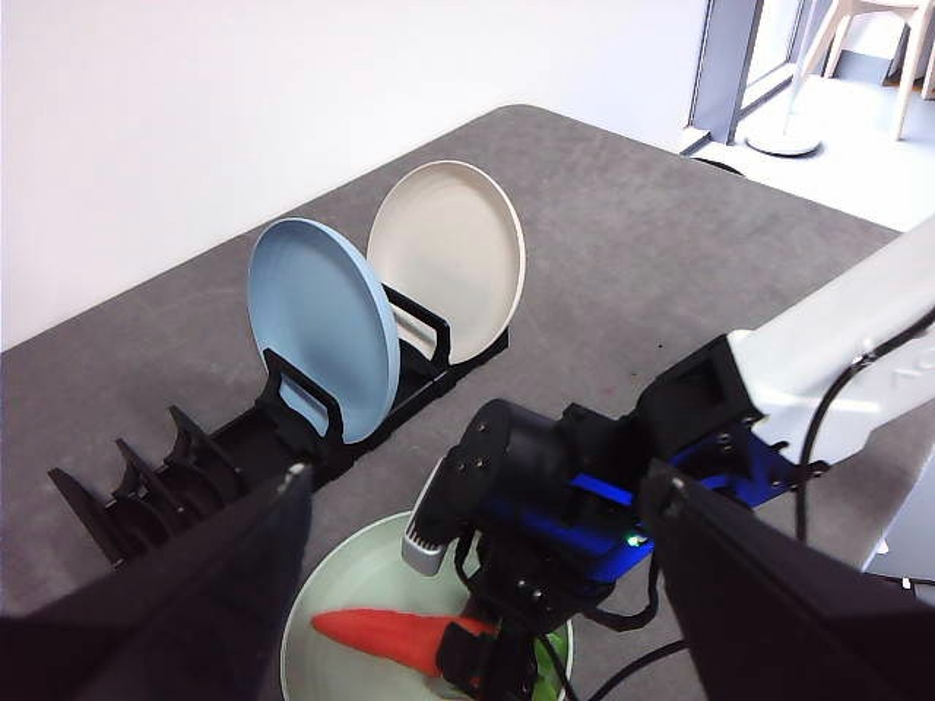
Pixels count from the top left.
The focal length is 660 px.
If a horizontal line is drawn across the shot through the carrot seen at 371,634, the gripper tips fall above it.
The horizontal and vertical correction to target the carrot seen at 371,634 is 7.5 cm left and 27.9 cm down.
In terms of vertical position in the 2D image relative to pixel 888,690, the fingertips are further up.
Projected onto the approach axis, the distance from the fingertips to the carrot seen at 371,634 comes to 25.5 cm.
